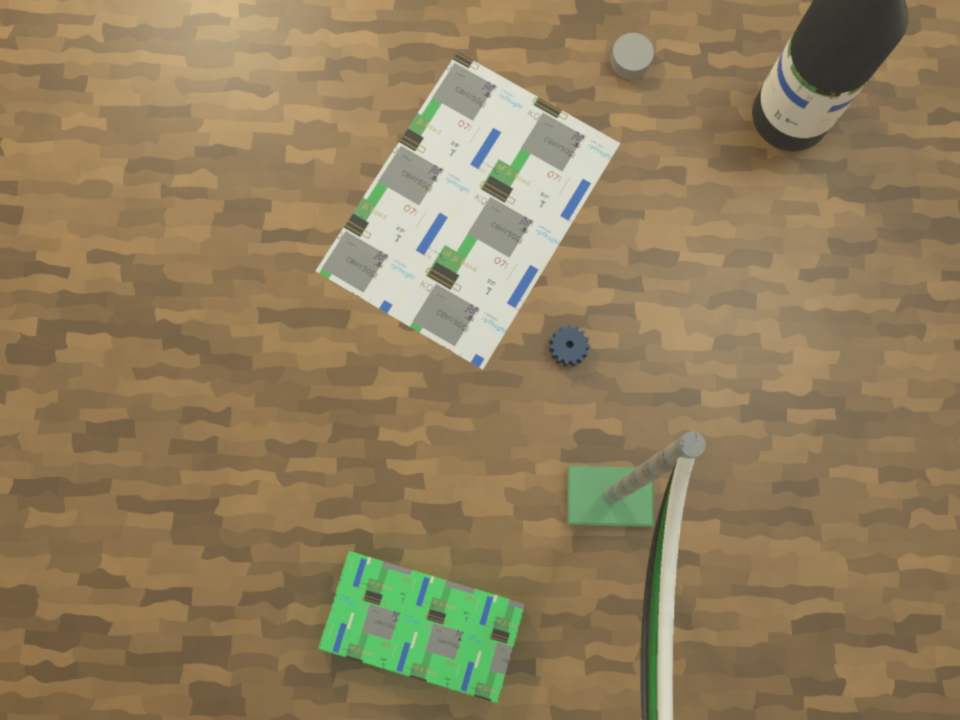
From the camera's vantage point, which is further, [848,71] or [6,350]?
[6,350]

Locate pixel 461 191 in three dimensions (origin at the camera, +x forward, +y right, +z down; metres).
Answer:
(1.280, -0.020, -0.184)

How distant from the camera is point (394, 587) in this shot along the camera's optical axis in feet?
3.803

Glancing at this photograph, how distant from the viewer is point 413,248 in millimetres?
1267

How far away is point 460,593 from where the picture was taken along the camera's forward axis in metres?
1.159

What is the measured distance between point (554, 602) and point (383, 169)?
1.640 feet

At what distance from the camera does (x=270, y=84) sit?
130.1cm

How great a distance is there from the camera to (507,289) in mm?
1260

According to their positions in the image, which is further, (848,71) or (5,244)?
(5,244)

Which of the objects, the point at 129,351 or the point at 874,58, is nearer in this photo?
the point at 874,58

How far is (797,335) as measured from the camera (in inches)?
49.41

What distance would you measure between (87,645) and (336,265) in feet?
1.530

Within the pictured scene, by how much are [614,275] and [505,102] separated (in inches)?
9.07

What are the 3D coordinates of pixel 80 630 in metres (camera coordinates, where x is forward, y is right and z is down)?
(1.185, -0.405, 0.274)

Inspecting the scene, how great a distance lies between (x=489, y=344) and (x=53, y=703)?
572mm

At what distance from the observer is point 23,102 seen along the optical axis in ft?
4.242

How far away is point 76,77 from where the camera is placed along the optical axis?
4.264ft
